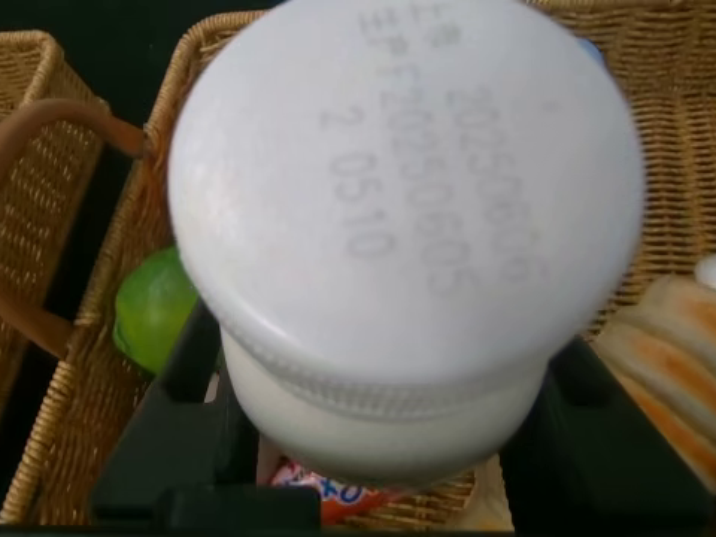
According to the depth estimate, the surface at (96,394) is 8.5 inches from the camera.
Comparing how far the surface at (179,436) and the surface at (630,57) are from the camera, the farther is the surface at (630,57).
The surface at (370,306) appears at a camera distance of 2.2 inches.
